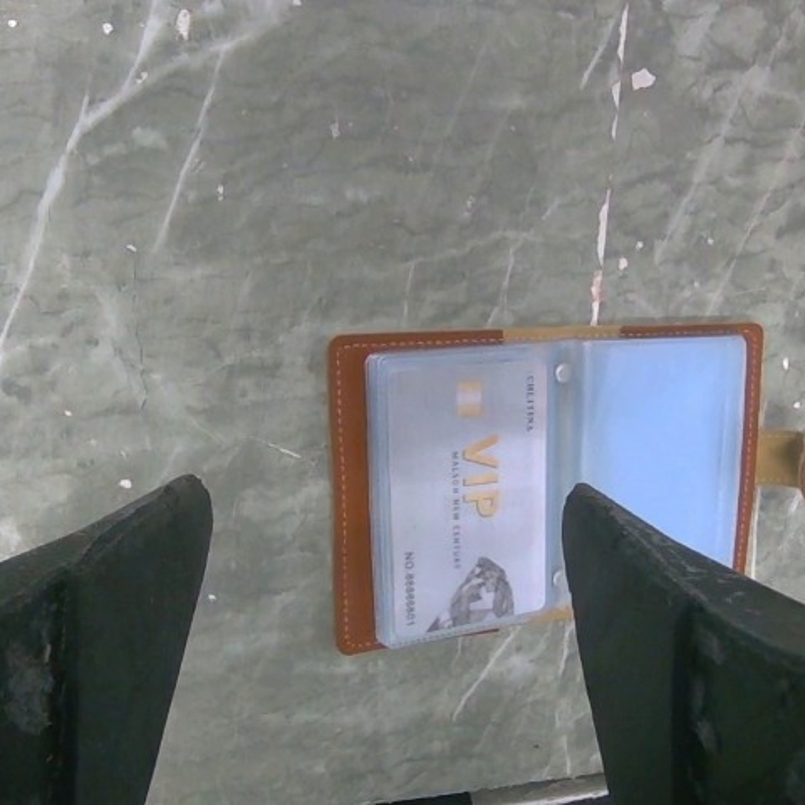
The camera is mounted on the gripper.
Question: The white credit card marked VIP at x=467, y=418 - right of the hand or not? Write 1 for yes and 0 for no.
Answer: 1

